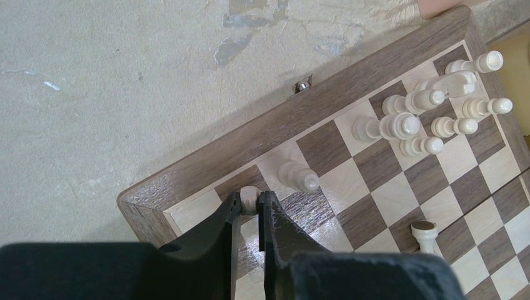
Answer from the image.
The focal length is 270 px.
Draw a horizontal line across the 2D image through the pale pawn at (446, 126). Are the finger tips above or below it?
below

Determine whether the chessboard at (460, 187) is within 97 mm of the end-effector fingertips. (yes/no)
no

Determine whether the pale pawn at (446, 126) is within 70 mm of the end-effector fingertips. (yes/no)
no

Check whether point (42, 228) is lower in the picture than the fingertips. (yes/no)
yes

